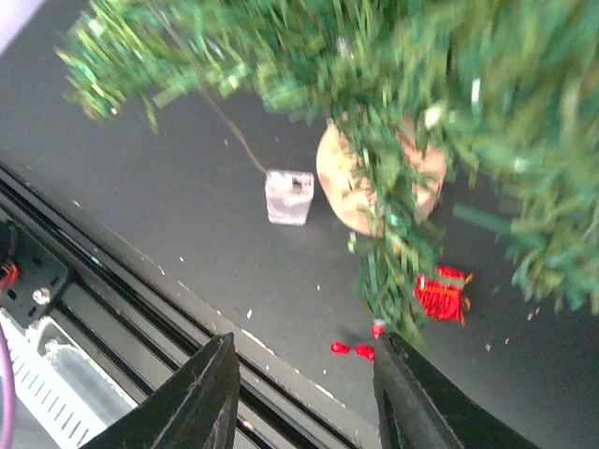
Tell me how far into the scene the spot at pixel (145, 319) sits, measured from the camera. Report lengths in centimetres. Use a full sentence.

The range from the camera to the spot at pixel (145, 319) is 33.2 cm.

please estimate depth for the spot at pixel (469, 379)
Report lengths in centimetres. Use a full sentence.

Along the camera's viewing axis, the spot at pixel (469, 379) is 25.6 cm out.

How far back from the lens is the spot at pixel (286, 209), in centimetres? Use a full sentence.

The range from the camera to the spot at pixel (286, 209) is 28.1 cm.

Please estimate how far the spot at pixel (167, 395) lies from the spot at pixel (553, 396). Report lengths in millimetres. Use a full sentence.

Measured in 3D, the distance from the spot at pixel (167, 395) to the spot at pixel (553, 396) is 277 mm.

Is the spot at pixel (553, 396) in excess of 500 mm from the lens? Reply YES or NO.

NO

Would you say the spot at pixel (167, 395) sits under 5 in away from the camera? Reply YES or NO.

YES

